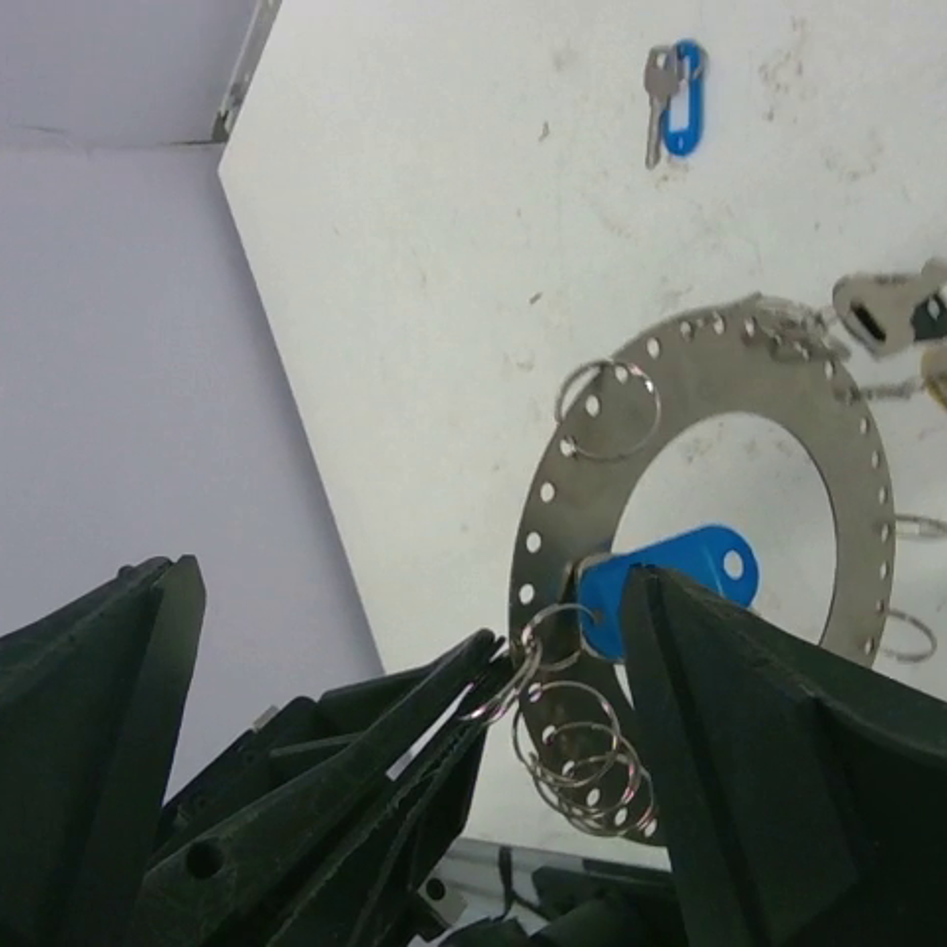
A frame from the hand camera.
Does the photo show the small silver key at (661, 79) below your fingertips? no
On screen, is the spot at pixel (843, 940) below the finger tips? yes
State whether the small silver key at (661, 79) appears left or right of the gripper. right
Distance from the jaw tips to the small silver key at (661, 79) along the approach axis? 310 mm
